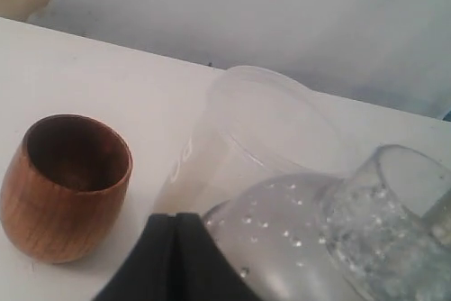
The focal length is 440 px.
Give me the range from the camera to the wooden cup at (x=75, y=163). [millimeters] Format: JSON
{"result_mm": 301}
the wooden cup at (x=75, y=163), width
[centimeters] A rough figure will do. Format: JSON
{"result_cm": 7}
